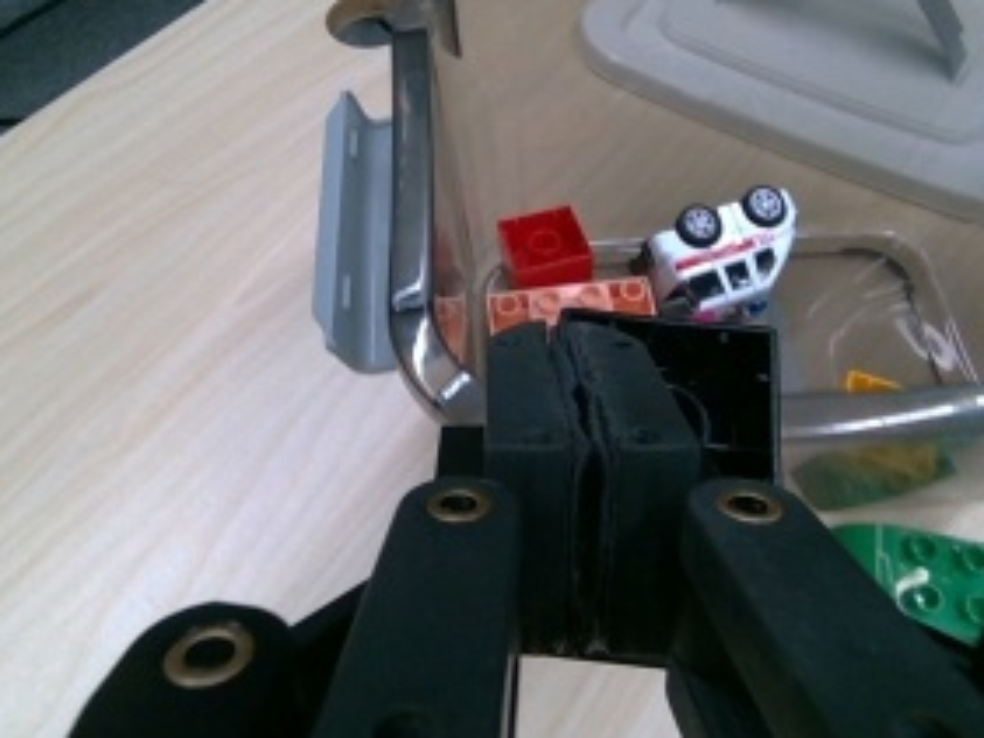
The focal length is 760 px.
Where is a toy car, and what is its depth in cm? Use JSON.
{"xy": [712, 260], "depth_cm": 28.3}
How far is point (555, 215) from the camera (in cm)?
31.7
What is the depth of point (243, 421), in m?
0.300
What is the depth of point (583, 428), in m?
0.091
